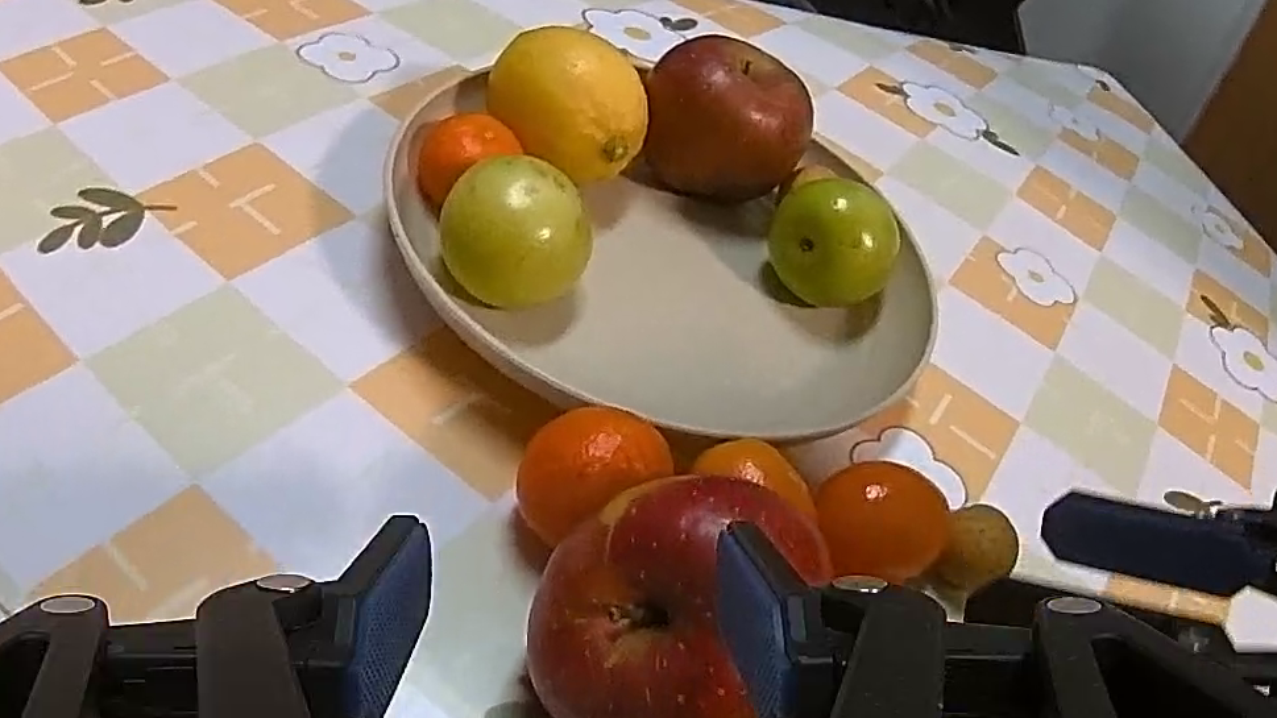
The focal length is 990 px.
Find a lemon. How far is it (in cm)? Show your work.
Location: (569, 92)
Opposite edges: (501, 55), (642, 144)
Span in pixels = √((642 - 501)² + (144 - 55)²) = 167 px
True span ≈ 5.9 cm
Distance = focal length · true span / span in pixels = 990 · 5.9 / 167 = 35.0 cm
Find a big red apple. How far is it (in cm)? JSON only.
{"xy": [627, 658], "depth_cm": 18.9}
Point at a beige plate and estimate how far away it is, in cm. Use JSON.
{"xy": [679, 330], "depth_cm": 32.4}
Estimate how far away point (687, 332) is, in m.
0.32
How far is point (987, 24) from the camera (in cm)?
120.1
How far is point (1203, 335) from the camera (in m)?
0.42
